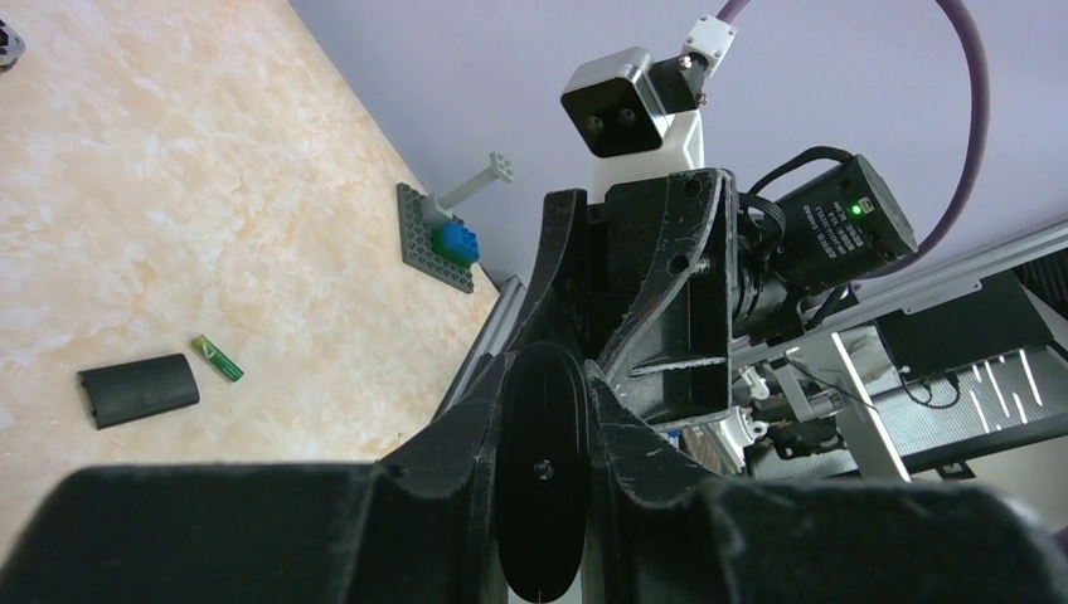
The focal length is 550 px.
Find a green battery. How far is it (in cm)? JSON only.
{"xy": [209, 351], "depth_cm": 41.5}
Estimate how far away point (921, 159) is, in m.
0.727
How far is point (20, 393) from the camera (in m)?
0.314
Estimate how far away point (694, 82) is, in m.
0.253
